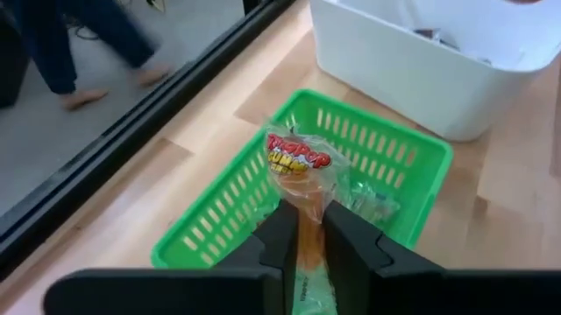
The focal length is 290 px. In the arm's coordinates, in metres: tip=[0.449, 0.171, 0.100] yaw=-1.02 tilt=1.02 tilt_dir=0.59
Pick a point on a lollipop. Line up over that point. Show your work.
Lollipop: at (298, 166)
Going straight down, the gripper lands at: (309, 209)
Offset right in the picture: about -0.003 m
Offset up in the picture: about 0.005 m
Picture right, in the arm's axes = (cos(yaw), sin(yaw)) = (cos(-1.02), sin(-1.02)) = (0.523, -0.852)
Picture up, in the arm's axes = (-sin(yaw), cos(yaw)) = (0.852, 0.523)
Move = offset right * picture right + offset up * picture up = -0.003 * (0.523, -0.852) + 0.005 * (0.852, 0.523) = (0.003, 0.005) m
Goal = tip + move = (0.449, 0.171) + (0.003, 0.005) = (0.452, 0.176) m
Length of the move = sqrt(0.003^2 + 0.005^2) = 0.006 m
Lined up before the move (within 0.02 m)? 0.006 < 0.02, so yes
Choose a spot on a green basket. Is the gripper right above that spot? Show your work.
Green basket: at (220, 229)
Going straight down, the gripper lands at: (309, 209)
Offset right in the picture: about -0.056 m
Offset up in the picture: about 0.026 m (as if seen from straight overhead; perspective puts the point's pixel below the landing spot)
Picture right, in the arm's axes = (cos(yaw), sin(yaw)) = (cos(-1.02), sin(-1.02)) = (0.523, -0.852)
Picture up, in the arm's axes = (-sin(yaw), cos(yaw)) = (0.852, 0.523)
Move = offset right * picture right + offset up * picture up = -0.056 * (0.523, -0.852) + 0.026 * (0.852, 0.523) = (-0.007, 0.061) m
Goal = tip + move = (0.449, 0.171) + (-0.007, 0.061) = (0.442, 0.232) m
Length of the move = sqrt((-0.007)^2 + 0.061^2) = 0.061 m
Lined up (within 0.02 m)? 0.061 >= 0.02, so no
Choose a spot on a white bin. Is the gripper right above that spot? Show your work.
White bin: at (412, 73)
Going straight down, the gripper lands at: (309, 209)
Offset right in the picture: about 0.089 m
Offset up in the picture: about 0.137 m
Picture right, in the arm's axes = (cos(yaw), sin(yaw)) = (cos(-1.02), sin(-1.02)) = (0.523, -0.852)
Picture up, in the arm's axes = (-sin(yaw), cos(yaw)) = (0.852, 0.523)
Move = offset right * picture right + offset up * picture up = 0.089 * (0.523, -0.852) + 0.137 * (0.852, 0.523) = (0.163, -0.004) m
Goal = tip + move = (0.449, 0.171) + (0.163, -0.004) = (0.612, 0.167) m
Length of the move = sqrt(0.163^2 + (-0.004)^2) = 0.163 m
Lined up (within 0.02 m)? 0.163 >= 0.02, so no
